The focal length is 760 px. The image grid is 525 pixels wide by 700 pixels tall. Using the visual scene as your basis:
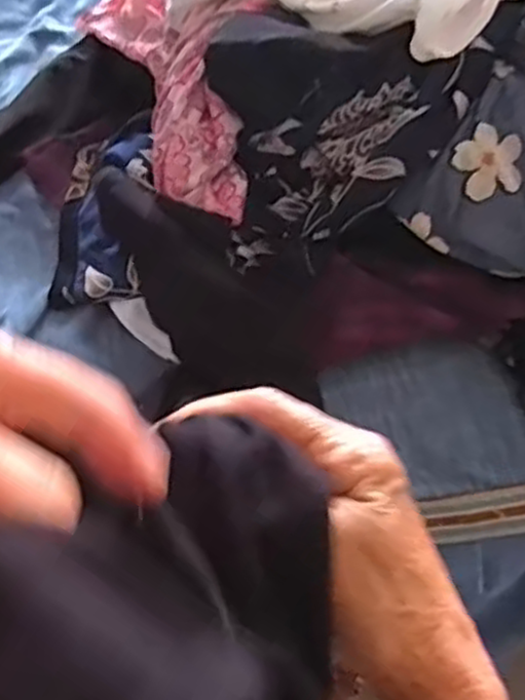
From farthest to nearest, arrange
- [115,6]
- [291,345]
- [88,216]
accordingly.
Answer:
[115,6] > [88,216] > [291,345]

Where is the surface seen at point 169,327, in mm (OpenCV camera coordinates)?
(-56, -11, 441)

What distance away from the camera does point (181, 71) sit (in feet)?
1.632

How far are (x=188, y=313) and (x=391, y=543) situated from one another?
0.214m

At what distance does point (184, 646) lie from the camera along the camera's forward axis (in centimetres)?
13.5

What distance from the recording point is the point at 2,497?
0.461 feet

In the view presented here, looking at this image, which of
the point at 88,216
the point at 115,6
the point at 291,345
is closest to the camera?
the point at 291,345

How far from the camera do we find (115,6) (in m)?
0.599

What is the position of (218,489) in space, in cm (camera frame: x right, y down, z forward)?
(-1.5, 4.6, 24.8)

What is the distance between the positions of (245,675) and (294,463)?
0.131 meters

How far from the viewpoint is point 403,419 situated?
0.468 metres

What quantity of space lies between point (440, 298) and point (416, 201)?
0.057 metres

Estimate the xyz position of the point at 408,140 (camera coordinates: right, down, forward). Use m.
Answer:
(0.076, -0.112, 0.445)

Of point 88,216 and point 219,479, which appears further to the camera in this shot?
point 88,216

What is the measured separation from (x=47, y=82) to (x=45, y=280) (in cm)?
16.6

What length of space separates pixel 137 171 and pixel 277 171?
0.092 metres

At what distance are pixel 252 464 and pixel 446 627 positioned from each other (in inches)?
3.38

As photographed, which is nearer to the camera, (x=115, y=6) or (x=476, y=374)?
(x=476, y=374)

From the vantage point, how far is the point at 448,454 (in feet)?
1.514

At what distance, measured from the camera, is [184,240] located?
43.2cm

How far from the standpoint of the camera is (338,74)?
0.478 metres

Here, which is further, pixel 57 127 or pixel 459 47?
pixel 57 127

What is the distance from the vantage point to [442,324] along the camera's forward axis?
47.3 centimetres
